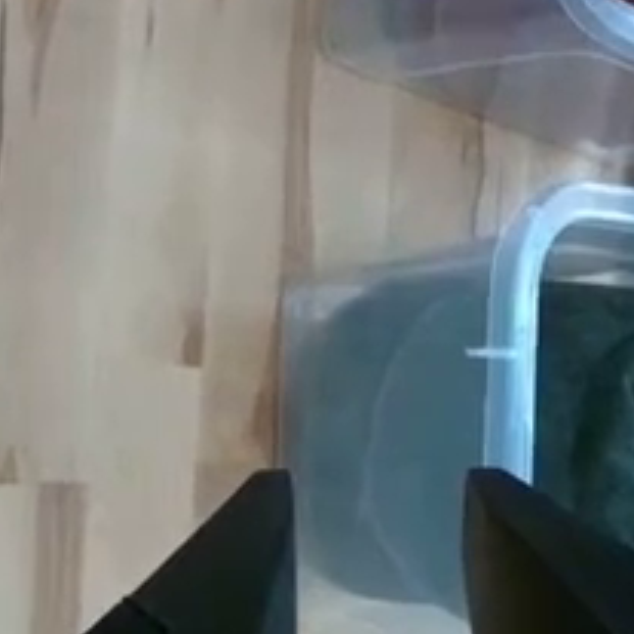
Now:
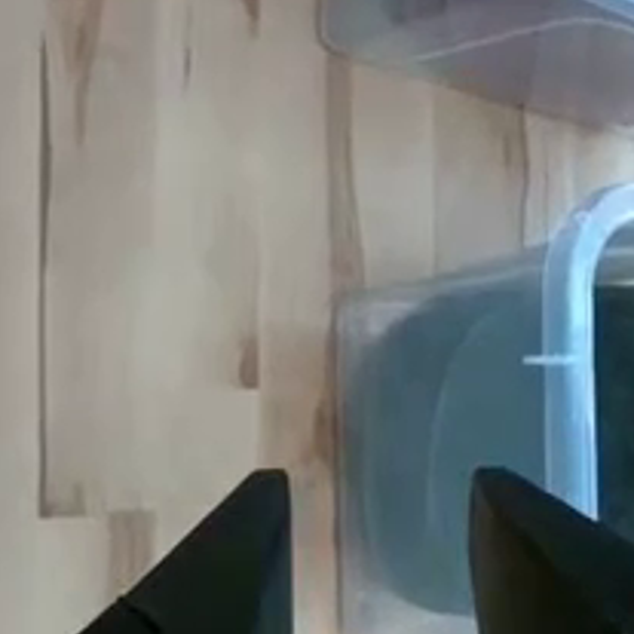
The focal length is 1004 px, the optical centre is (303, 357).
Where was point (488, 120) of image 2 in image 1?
[447, 120]
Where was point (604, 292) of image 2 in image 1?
[550, 288]
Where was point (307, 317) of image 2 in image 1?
[255, 297]
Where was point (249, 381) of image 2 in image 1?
[192, 359]
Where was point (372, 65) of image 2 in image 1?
[333, 51]
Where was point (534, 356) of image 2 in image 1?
[478, 348]
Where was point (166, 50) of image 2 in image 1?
[127, 19]
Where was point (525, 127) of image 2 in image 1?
[482, 128]
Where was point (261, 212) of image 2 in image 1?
[214, 190]
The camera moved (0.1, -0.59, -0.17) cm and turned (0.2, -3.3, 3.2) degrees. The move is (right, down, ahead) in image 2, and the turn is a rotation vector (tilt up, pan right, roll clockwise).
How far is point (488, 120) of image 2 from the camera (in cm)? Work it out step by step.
Same point in image 1: (447, 120)
Lens distortion: small
With the camera's turn undone = (447, 120) rotated by (-0.2, 3.3, -3.2) degrees = (493, 112)
Shift in y = 112 - 120 = -8 px, too small to triangulate
Depth by eye ≈ 46.0 cm
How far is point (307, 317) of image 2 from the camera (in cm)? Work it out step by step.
Same point in image 1: (255, 297)
Lens distortion: small
With the camera's turn undone = (255, 297) rotated by (-0.2, 3.3, -3.2) degrees = (310, 302)
Shift in y = 302 - 317 = -15 px
Pixels from centre = 302 - 357 = -55 px
Depth = (focal length × move down - pixels from centre × move ahead) / shift = (1004 × (-0.59) - (-55) × (-0.17)) / (-15) = (-592.36 - 9.35) / (-15) = -601.71 / (-15) = 40.1 cm
